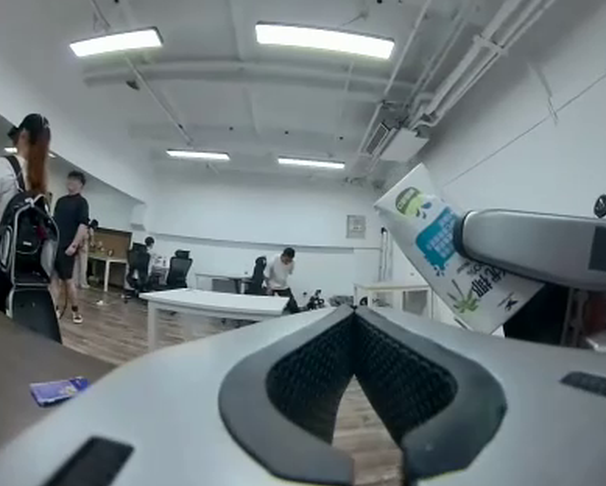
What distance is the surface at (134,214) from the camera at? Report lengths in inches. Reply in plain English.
From the lens, the surface at (134,214) is about 199.8 inches away.
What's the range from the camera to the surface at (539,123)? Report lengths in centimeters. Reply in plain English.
From where the picture was taken, the surface at (539,123) is about 115.2 centimeters away.
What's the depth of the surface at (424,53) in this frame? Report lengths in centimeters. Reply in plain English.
The surface at (424,53) is at a depth of 197.1 centimeters.
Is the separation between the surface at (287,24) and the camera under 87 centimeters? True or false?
false
